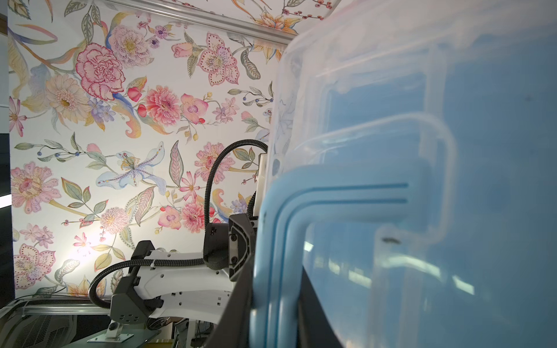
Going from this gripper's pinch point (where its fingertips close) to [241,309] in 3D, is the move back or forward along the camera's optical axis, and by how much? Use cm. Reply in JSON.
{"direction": "back", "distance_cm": 3.1}

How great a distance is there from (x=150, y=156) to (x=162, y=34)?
40.3 cm

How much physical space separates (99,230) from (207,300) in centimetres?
66.6

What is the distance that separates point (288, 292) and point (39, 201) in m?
1.025

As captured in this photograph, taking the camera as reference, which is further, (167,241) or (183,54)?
(167,241)

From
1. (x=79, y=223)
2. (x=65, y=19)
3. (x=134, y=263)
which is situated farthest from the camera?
(x=79, y=223)

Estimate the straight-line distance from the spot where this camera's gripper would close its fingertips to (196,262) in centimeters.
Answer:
28.1

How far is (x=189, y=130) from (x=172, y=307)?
55.8cm

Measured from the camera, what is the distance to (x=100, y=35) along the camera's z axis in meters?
0.648

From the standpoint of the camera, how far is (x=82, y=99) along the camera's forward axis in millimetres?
663

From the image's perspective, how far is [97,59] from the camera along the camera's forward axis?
0.656m

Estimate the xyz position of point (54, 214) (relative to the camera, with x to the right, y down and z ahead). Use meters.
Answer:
(-0.774, 0.167, 0.696)

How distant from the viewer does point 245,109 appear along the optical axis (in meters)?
0.757

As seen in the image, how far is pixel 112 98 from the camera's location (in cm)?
67.9

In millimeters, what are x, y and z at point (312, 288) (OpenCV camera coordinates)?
(15, 43, 72)

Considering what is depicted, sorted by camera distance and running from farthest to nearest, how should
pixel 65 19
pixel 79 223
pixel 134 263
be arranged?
pixel 79 223
pixel 65 19
pixel 134 263

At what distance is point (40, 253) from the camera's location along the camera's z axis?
0.706 m

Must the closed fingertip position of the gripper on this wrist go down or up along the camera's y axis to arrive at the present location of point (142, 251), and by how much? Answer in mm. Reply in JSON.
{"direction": "down", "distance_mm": 93}

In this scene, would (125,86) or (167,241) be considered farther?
(167,241)

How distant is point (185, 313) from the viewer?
12.71 inches

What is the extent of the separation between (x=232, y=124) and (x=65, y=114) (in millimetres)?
557

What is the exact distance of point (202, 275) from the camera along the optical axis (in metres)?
0.316

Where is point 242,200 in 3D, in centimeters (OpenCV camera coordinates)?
(-12.0, 14.1, 81.2)

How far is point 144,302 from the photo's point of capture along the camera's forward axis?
305 mm

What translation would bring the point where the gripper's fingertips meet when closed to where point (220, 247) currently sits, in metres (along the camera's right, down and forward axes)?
(-0.075, 0.067, 0.201)

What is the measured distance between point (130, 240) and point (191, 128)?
1.539 ft
